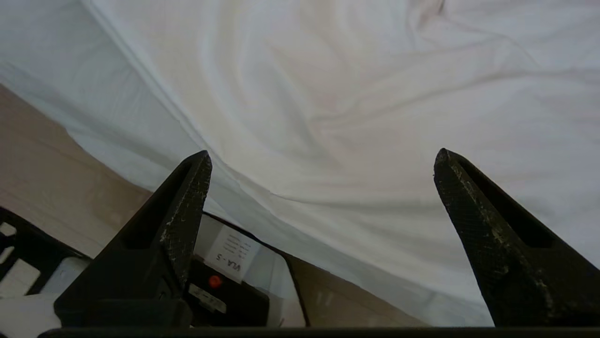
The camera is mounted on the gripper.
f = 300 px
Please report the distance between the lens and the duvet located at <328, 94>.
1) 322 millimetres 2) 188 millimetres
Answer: 1) 322 millimetres
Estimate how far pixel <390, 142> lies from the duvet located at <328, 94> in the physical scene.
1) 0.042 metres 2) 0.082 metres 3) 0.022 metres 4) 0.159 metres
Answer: 2) 0.082 metres
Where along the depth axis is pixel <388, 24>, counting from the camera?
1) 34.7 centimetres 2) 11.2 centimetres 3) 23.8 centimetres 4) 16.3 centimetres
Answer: 1) 34.7 centimetres
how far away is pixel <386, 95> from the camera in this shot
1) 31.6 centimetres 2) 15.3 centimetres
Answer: 1) 31.6 centimetres
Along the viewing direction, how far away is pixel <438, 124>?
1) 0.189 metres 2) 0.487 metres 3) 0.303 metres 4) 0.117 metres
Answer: 3) 0.303 metres
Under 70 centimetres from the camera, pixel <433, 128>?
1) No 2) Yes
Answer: 2) Yes
